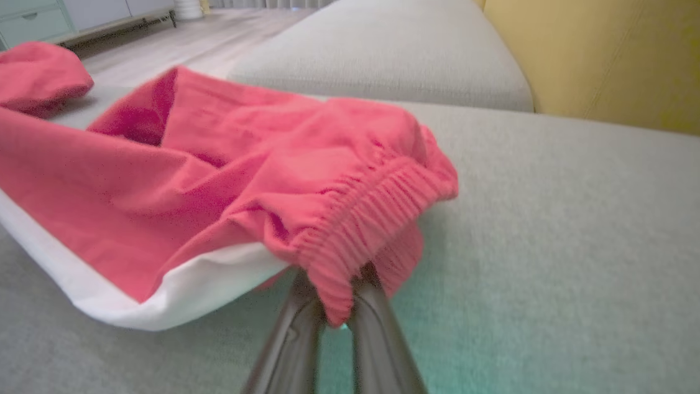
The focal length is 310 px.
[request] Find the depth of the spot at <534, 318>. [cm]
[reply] The spot at <534, 318> sits about 13.0 centimetres away.
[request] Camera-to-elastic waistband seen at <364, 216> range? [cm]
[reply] Maybe 8.5 centimetres.
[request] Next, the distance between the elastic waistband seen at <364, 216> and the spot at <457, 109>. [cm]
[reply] Close to 26.7 centimetres.
